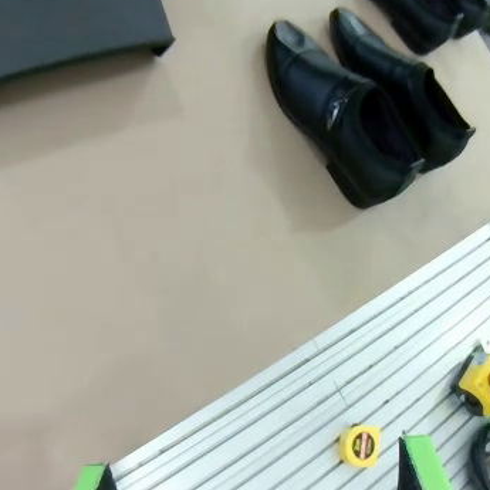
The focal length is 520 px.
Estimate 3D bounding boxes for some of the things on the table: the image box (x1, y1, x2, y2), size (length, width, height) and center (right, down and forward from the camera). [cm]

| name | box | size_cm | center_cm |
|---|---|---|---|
| black leather shoe | [266, 20, 423, 209] | [26.0, 8.8, 8.7] | [9.9, -16.9, 60.7] |

